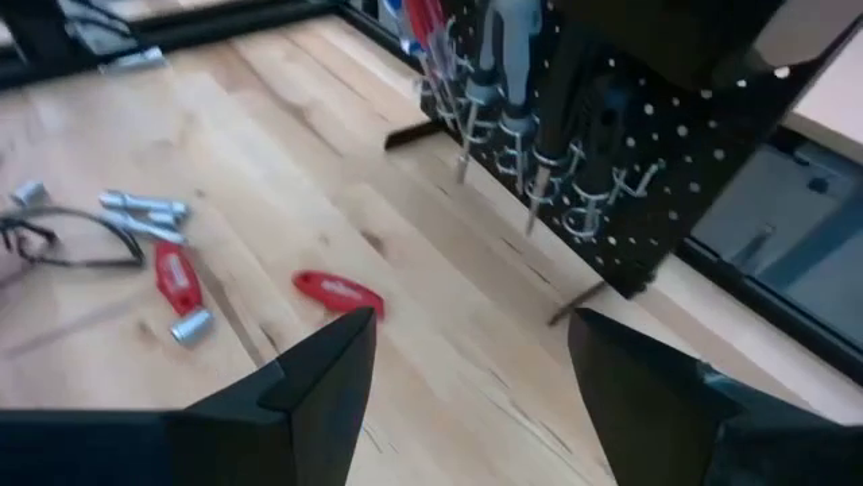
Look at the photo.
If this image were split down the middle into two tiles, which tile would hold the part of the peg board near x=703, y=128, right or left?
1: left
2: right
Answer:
2
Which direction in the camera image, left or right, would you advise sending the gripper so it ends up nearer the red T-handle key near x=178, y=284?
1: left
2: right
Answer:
1
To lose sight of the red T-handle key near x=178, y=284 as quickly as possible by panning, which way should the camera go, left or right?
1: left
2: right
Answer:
2
